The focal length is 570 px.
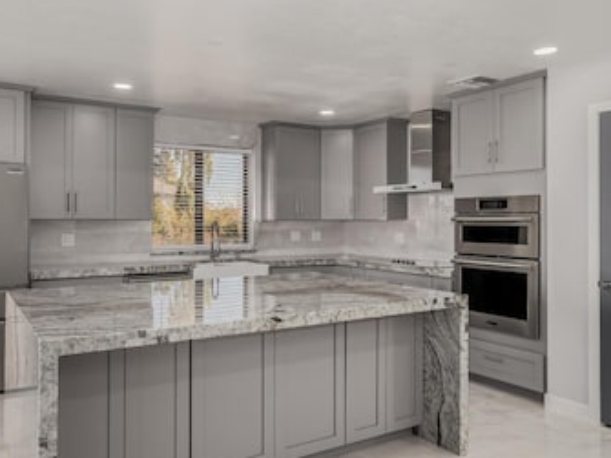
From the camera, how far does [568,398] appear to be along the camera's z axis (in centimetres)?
403

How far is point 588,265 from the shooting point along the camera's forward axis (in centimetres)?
387

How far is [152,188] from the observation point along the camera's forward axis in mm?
5417

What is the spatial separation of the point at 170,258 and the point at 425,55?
11.0ft

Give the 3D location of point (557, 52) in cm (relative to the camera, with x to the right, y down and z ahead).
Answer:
(160, -113, 369)

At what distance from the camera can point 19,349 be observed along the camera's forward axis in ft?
8.61

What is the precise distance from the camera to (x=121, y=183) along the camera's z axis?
17.2 ft

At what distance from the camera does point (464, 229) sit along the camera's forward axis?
485cm

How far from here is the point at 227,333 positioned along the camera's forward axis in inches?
92.2

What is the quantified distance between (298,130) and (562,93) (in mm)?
2960

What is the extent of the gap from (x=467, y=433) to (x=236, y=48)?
2729 mm

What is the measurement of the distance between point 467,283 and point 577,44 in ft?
6.72

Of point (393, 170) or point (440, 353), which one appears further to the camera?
point (393, 170)

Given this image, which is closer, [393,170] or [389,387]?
[389,387]

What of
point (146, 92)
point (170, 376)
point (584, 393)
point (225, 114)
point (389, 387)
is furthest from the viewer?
point (225, 114)

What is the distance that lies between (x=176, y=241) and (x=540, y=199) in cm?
357

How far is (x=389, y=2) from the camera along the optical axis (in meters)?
2.84

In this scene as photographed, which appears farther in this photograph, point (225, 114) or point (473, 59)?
point (225, 114)

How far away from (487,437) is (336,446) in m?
1.06

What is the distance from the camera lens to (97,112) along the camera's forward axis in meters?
5.10

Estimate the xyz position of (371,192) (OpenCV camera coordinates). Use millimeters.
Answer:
(689, -393, 6132)

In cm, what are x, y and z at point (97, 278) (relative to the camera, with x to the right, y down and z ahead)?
(-186, 44, 502)

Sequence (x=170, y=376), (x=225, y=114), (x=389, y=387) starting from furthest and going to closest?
(x=225, y=114) → (x=389, y=387) → (x=170, y=376)
